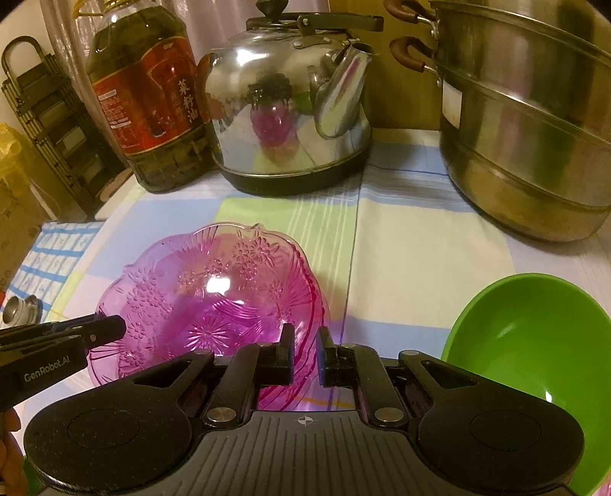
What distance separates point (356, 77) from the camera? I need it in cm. Approximately 18.8 cm
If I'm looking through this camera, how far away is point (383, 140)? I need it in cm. Approximately 37.8 cm
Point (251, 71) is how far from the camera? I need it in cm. Approximately 23.2 cm
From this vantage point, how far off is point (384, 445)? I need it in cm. Approximately 4.6 cm
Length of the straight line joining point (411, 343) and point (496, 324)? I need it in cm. Approximately 6.9 cm
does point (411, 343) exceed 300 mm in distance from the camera No
